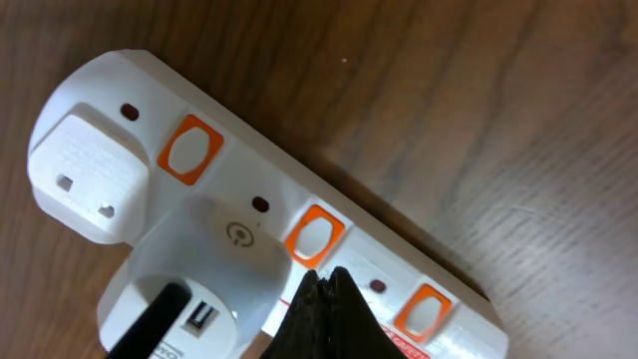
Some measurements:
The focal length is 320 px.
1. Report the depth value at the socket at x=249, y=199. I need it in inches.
About 4.6 inches.
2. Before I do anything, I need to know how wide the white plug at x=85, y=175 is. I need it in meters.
About 0.043 meters.
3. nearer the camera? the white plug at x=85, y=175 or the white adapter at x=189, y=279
The white adapter.
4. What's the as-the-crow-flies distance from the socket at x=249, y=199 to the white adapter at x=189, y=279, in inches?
About 1.4 inches.
